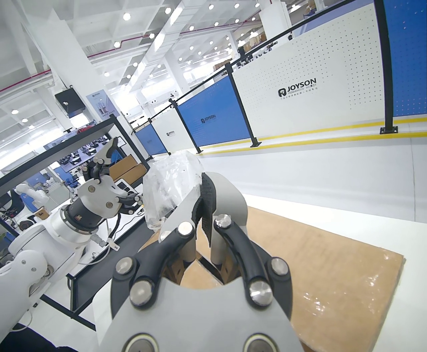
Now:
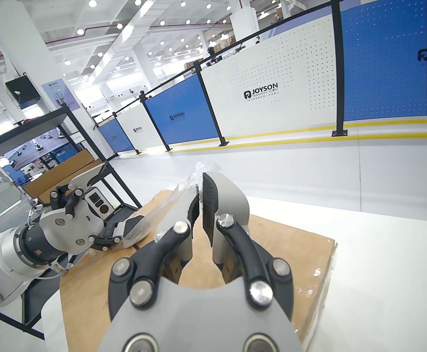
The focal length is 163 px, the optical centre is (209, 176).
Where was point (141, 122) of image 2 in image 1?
[174, 126]
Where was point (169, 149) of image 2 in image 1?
[200, 151]
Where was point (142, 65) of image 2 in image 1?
[173, 71]
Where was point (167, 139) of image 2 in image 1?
[198, 141]
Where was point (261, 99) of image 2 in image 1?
[298, 96]
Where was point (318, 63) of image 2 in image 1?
[361, 55]
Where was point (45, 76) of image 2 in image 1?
[89, 88]
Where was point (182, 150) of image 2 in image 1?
[213, 152]
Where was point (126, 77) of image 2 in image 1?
[159, 84]
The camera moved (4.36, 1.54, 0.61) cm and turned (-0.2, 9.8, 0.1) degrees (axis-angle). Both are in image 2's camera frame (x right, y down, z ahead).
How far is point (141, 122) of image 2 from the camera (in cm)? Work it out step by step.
In image 1: (174, 126)
Lens distortion: small
Without the rotation = (174, 126) rotated by (0.2, -9.8, -0.1) degrees = (143, 123)
Shift in x = 143 - 141 = 2 px, too small to triangulate
Estimated depth: about 319.3 cm
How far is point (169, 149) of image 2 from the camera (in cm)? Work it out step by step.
In image 1: (200, 151)
Lens distortion: small
Without the rotation = (200, 151) rotated by (0.2, -9.8, -0.1) degrees = (171, 150)
Shift in x = 171 - 169 = 2 px, too small to triangulate
Estimated depth: about 321.1 cm
